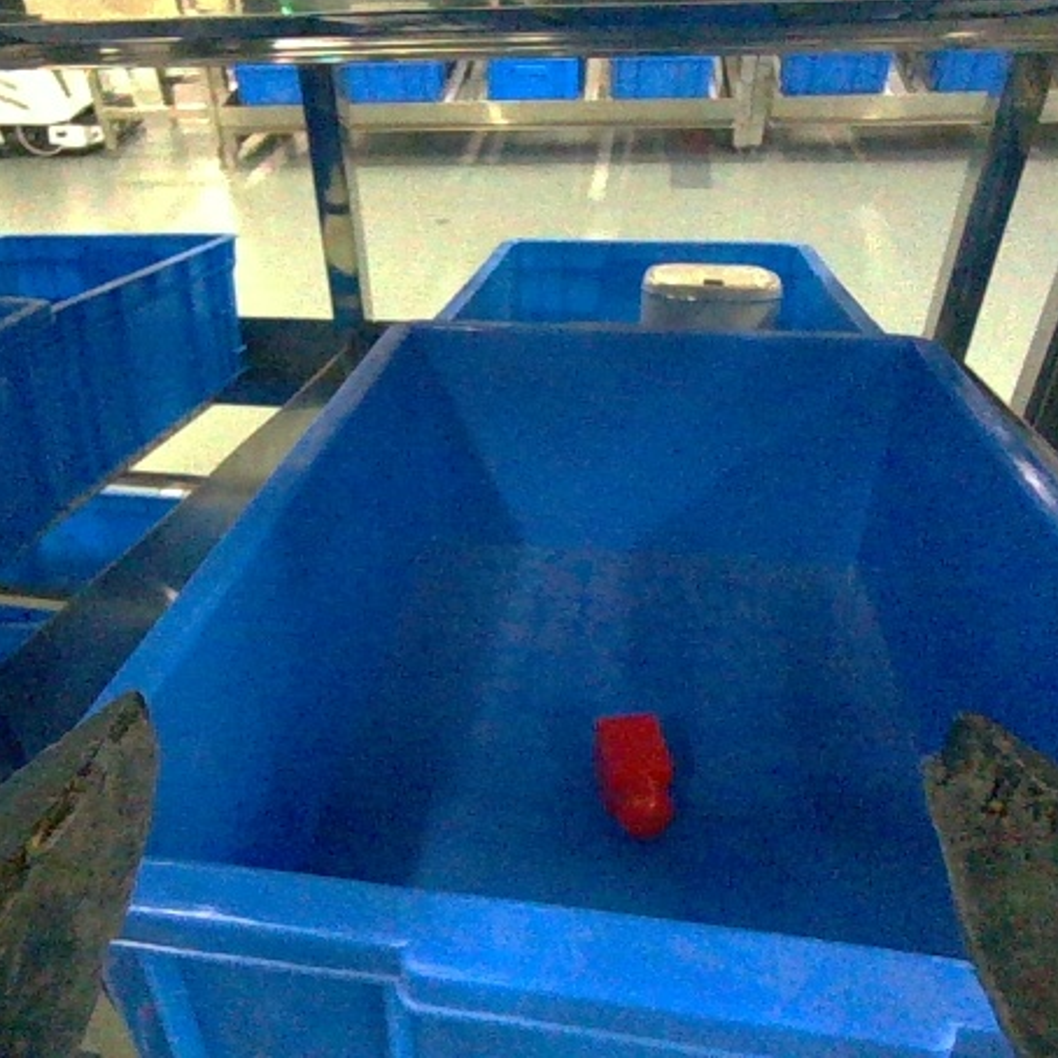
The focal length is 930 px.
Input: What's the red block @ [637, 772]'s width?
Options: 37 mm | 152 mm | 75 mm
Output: 37 mm
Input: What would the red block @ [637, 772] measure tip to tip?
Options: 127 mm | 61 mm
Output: 61 mm
